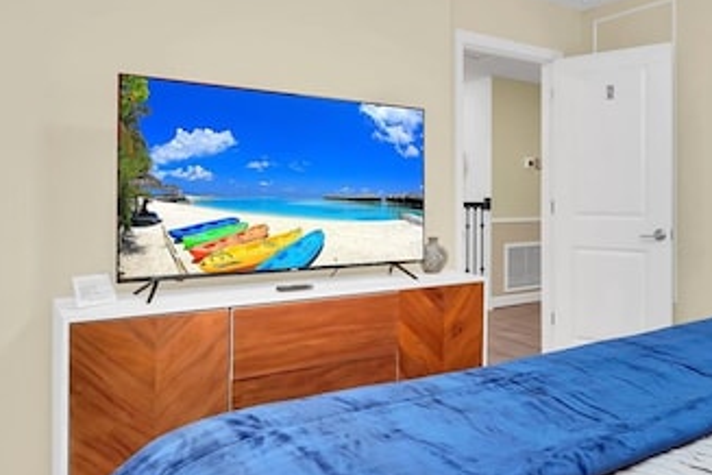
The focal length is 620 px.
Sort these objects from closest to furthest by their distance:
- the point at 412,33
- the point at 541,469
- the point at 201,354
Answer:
the point at 541,469, the point at 201,354, the point at 412,33

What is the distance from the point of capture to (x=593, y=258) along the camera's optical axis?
3826 millimetres

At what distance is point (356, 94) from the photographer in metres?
3.18

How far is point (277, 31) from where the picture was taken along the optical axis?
9.74ft

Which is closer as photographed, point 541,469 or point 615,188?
point 541,469

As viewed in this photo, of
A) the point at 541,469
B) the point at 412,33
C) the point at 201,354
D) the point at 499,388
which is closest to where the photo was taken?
the point at 541,469

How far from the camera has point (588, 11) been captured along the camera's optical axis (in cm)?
410

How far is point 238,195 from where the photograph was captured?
264 cm

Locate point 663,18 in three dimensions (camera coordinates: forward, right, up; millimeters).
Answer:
(3564, 1927, 1382)

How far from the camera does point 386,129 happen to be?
2.98 meters

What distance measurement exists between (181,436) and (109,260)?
67.7 inches

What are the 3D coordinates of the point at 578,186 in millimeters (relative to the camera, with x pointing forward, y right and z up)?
(3898, 1475, 339)

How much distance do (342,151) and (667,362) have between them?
6.09ft

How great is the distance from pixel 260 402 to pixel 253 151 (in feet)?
3.25

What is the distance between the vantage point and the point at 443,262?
3101 millimetres

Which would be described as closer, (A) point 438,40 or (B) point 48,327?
(B) point 48,327

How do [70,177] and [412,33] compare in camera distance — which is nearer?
[70,177]

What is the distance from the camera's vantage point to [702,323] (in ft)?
5.54

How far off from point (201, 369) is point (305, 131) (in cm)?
108

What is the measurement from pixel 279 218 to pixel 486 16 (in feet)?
6.52

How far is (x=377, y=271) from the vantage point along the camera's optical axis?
10.5 ft

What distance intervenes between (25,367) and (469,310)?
1.72 meters

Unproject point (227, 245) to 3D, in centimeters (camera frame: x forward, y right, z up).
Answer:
(263, -48, -3)
